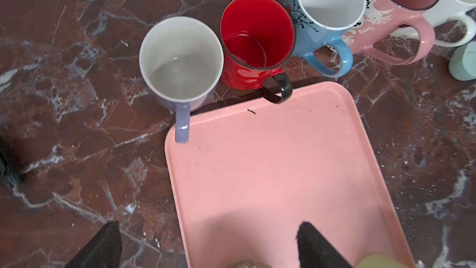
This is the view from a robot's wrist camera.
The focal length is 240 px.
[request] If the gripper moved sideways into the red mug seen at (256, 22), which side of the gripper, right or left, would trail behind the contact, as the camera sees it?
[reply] left
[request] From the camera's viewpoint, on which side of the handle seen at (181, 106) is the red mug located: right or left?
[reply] right
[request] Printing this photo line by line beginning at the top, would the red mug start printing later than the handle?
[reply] no
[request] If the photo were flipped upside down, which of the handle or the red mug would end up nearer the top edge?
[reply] the handle
